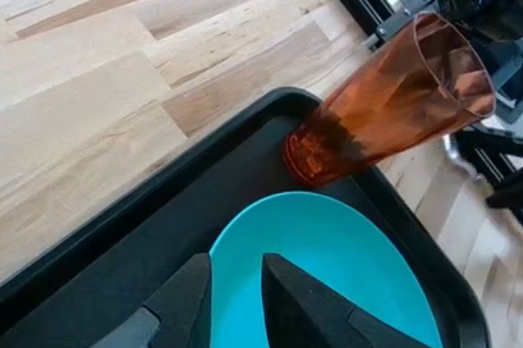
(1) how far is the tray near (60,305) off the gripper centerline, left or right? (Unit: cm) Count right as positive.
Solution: -9.9
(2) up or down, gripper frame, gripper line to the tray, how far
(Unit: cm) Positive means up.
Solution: -9.3
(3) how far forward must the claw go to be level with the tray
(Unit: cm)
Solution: 12.3
